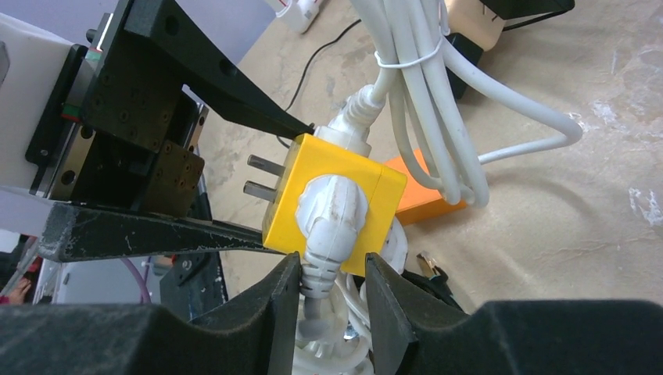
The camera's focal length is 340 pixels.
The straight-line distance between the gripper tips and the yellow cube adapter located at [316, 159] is four centimetres.
